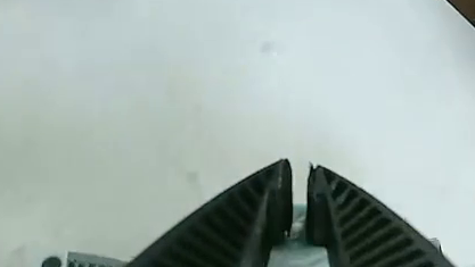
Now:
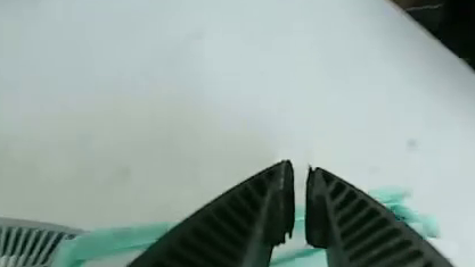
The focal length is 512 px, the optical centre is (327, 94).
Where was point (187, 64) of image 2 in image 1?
[258, 70]
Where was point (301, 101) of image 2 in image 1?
[368, 120]
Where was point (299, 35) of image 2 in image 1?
[371, 51]
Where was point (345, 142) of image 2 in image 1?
[410, 167]
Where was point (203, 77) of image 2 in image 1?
[272, 86]
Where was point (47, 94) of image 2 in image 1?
[122, 89]
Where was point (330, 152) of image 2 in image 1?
[394, 177]
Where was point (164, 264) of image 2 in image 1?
on the gripper
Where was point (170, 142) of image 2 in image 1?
[235, 149]
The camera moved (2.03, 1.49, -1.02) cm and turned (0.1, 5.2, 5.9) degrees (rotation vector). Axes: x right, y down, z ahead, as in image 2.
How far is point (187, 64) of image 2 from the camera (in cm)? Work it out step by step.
Same point in image 1: (258, 70)
Lens distortion: small
Without the rotation = (258, 70) rotated by (-0.1, -5.2, -5.9) degrees = (208, 80)
Shift in x = 208 - 187 = 21 px
Pixels from centre = 208 - 327 = -119 px
Depth = (focal length · move right - pixels from centre · move ahead) / shift = (512 · 2.03 - (-119) · (-1.02)) / 21 = (1039.36 - 121.38) / 21 = 917.98 / 21 = 43.7 cm
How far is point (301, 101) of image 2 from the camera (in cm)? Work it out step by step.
Same point in image 1: (368, 120)
Lens distortion: small
Without the rotation = (368, 120) rotated by (-0.1, -5.2, -5.9) degrees = (324, 119)
Shift in x = 324 - 301 = 23 px
Pixels from centre = 324 - 327 = -3 px
Depth = (focal length · move right - pixels from centre · move ahead) / shift = (512 · 2.03 - (-3) · (-1.02)) / 23 = (1039.36 - 3.06) / 23 = 1036.3 / 23 = 45.1 cm
